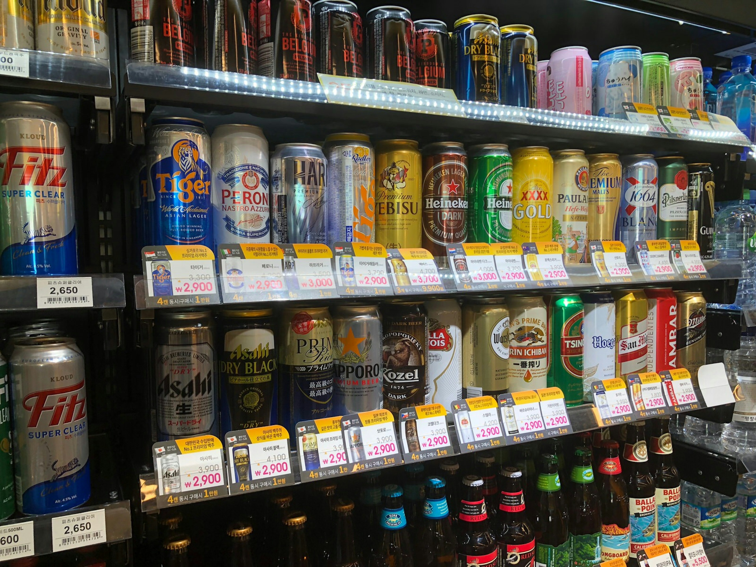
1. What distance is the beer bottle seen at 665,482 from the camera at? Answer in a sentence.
The camera is separated from the beer bottle seen at 665,482 by 1.036 meters.
